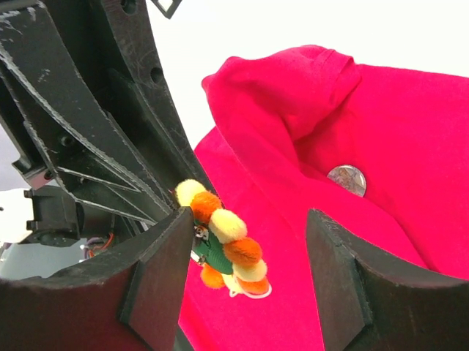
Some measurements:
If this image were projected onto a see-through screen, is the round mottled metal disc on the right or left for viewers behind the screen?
left

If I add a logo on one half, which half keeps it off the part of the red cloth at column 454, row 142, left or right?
left

